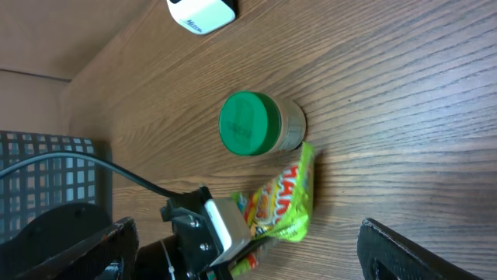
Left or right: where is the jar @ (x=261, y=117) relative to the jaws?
right
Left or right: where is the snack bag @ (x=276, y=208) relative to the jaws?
right
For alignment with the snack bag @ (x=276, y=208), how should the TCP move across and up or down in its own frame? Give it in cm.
3.1 centimetres right, 10.5 centimetres down
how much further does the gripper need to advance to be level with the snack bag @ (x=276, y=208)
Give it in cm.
13.8 centimetres
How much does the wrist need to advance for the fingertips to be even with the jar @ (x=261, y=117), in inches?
6.1 inches
